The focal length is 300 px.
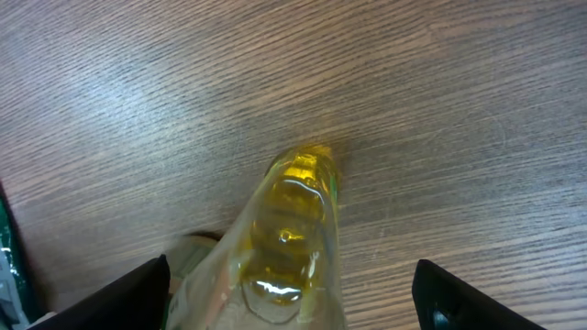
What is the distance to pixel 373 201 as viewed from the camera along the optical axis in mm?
183

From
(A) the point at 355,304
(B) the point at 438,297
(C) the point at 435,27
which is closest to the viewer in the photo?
(B) the point at 438,297

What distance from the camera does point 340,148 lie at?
0.177 metres

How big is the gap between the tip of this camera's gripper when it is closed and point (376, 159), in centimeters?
10.3

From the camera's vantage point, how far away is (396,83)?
6.43 inches

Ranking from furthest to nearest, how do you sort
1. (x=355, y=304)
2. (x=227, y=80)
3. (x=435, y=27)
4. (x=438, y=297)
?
1. (x=355, y=304)
2. (x=227, y=80)
3. (x=435, y=27)
4. (x=438, y=297)

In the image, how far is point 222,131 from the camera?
185 millimetres

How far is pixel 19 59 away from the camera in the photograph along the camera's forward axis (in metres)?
0.194

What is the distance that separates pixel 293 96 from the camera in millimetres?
173

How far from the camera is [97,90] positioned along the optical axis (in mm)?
191

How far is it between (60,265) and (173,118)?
161 millimetres

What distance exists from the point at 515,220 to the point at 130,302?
7.86 inches

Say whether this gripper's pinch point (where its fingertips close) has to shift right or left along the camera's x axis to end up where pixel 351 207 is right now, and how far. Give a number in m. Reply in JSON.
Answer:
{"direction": "right", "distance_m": 0.039}

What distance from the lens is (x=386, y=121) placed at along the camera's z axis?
17.0 centimetres

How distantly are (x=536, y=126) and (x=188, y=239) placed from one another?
0.224 metres

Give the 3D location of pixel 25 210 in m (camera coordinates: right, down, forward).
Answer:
(-0.203, 0.035, 0.225)

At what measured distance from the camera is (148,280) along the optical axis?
0.081 meters

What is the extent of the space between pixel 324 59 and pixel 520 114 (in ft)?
0.361

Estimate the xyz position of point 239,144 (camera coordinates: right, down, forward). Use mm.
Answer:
(-32, -13, 186)

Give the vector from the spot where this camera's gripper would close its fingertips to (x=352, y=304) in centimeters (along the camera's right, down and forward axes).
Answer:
(4.3, 6.2, 11.0)

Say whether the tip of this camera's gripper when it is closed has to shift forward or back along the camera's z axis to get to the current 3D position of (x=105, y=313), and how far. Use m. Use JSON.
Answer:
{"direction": "back", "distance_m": 0.031}

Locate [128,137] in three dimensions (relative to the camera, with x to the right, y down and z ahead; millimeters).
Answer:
(-107, -18, 196)

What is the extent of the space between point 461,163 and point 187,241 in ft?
0.605

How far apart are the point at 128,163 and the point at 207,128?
0.064 metres

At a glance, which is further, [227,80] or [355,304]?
[355,304]

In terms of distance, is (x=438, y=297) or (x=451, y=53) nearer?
(x=438, y=297)

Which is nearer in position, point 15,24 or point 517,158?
point 517,158
